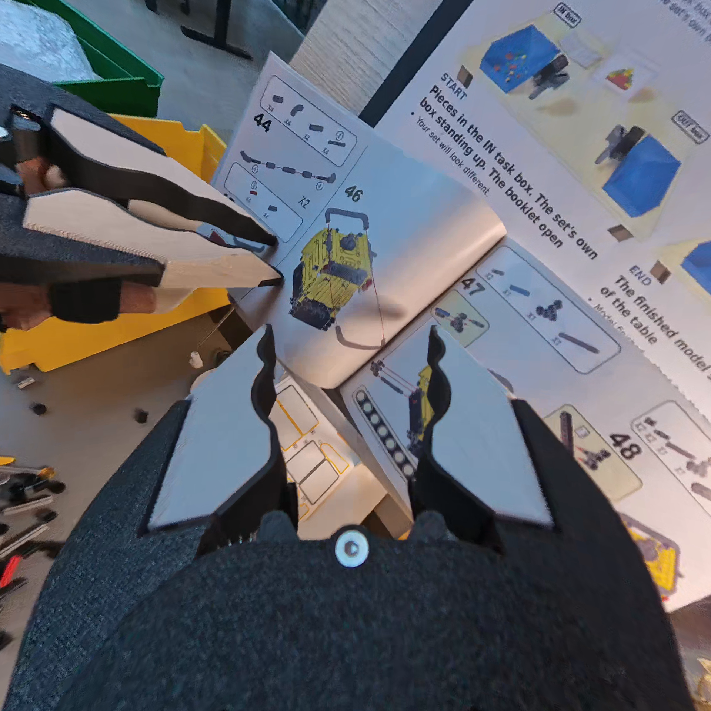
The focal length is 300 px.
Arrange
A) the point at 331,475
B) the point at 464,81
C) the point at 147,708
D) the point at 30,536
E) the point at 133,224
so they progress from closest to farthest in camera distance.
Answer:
the point at 147,708, the point at 133,224, the point at 464,81, the point at 30,536, the point at 331,475

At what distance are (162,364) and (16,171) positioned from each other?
0.219 m

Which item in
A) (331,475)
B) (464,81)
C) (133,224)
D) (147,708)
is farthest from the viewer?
(331,475)

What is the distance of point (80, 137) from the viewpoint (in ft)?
0.406

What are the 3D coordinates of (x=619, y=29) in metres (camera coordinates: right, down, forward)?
(0.114, -0.140, 0.128)

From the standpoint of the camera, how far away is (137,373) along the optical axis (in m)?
0.294

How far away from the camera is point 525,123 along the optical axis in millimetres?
143

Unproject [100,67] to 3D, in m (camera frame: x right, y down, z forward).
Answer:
(-0.352, -0.397, 0.411)

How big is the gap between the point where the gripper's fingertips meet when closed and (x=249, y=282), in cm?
6.3

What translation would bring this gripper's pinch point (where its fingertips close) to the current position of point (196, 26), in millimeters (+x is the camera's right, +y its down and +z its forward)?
(-1282, -2640, 2257)

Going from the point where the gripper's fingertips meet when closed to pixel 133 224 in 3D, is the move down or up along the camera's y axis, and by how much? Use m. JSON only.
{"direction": "up", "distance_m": 0.039}

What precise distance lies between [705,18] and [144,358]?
425mm

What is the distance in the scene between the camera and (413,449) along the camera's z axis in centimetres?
16.0

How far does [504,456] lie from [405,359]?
0.324 ft

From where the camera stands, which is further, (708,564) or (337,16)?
(337,16)

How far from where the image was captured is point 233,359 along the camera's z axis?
0.351 feet

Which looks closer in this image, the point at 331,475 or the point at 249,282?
the point at 249,282

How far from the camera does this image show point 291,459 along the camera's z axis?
12.20 inches

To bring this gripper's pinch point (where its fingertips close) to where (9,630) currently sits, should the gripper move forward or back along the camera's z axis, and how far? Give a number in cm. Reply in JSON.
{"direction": "forward", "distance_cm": 3.2}

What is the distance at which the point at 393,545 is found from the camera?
5.2 cm

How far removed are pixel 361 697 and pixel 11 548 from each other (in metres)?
0.293

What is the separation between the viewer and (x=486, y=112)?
0.482ft

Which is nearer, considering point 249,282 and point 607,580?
point 607,580

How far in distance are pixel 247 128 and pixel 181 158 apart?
0.940 ft

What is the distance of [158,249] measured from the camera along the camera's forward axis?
0.124 m

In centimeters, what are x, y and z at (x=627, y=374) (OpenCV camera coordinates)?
(11.4, 0.8, 12.5)

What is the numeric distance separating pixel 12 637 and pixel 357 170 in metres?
0.345
